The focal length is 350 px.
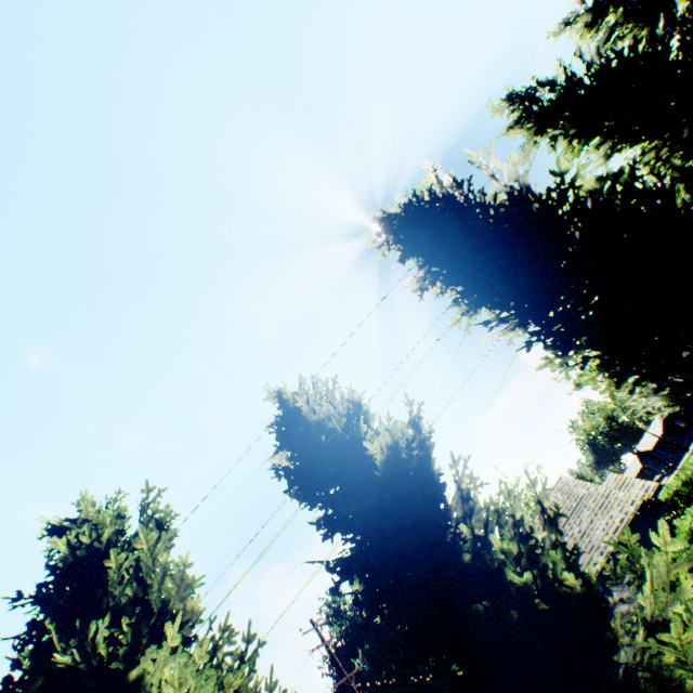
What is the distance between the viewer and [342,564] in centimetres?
513

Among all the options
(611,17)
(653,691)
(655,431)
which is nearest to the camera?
(653,691)

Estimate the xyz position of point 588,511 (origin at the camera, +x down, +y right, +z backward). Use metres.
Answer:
(10.47, 15.34, -21.97)

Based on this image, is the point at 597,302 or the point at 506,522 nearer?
the point at 506,522

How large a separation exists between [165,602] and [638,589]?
7647 millimetres

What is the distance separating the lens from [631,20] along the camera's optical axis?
431 inches

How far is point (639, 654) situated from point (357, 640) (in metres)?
83.7

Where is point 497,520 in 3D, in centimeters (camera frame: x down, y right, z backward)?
(260, 226, -518)

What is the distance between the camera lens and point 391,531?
4727 millimetres

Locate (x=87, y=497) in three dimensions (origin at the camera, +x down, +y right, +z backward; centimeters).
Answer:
(386, -662, -885)

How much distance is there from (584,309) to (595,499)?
22273 mm

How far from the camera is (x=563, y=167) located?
613 cm

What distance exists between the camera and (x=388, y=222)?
940 cm

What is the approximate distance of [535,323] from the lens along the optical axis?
7215mm

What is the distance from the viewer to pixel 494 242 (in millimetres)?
6449

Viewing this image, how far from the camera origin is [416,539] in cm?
455

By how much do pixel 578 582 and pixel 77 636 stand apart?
7900 millimetres

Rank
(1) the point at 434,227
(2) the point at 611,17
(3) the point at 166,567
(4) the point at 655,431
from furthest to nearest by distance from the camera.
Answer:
(4) the point at 655,431, (2) the point at 611,17, (1) the point at 434,227, (3) the point at 166,567

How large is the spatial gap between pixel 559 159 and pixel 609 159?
5.05 m

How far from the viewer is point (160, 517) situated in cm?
830

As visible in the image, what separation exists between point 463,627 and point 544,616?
804 mm

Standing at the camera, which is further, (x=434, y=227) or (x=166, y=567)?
(x=434, y=227)

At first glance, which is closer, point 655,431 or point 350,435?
point 350,435
